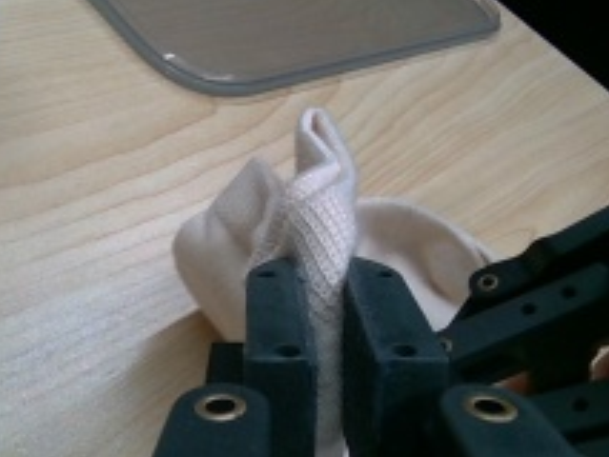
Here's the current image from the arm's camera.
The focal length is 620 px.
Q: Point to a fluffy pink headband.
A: This image doesn't seem to have a fluffy pink headband in it.
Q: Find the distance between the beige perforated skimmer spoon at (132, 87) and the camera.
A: I can't tell, because I don't see any beige perforated skimmer spoon.
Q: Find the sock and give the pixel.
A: (324, 235)
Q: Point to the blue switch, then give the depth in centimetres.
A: No blue switch in view, so I can't say.
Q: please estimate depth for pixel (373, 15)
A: 38.1 cm
